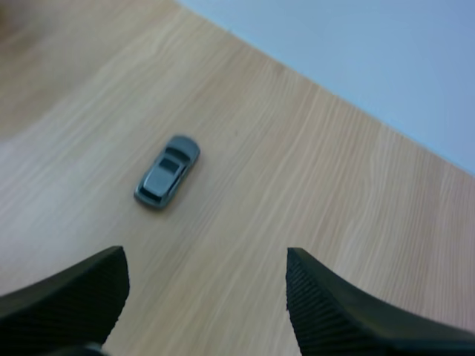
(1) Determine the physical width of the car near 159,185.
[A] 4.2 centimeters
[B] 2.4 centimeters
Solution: B
